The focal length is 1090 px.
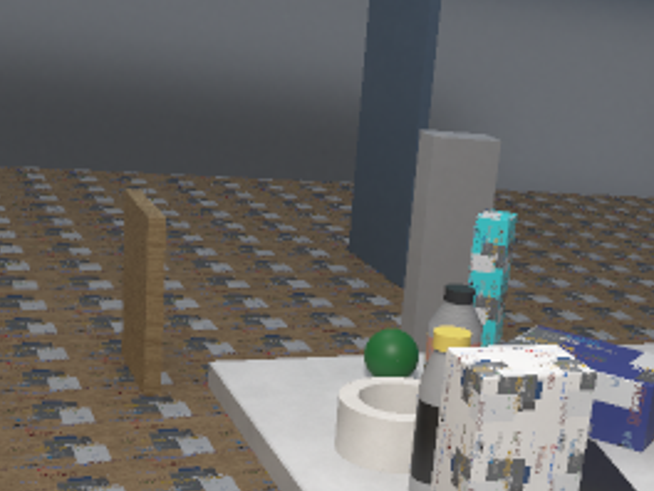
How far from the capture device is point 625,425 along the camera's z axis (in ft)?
3.280

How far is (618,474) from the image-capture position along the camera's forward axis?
92.2 cm

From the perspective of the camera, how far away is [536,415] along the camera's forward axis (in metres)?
0.704

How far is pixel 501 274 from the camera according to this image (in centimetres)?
116.2

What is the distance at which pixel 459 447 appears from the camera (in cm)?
71.8

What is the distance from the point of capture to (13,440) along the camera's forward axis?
2.416 metres

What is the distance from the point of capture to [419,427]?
0.867 m

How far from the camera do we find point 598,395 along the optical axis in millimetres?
1012

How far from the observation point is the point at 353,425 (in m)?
0.932
